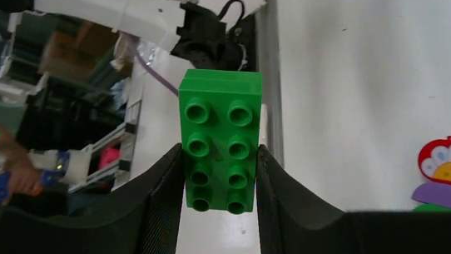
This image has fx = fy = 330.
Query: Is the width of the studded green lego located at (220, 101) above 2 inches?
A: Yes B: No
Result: B: No
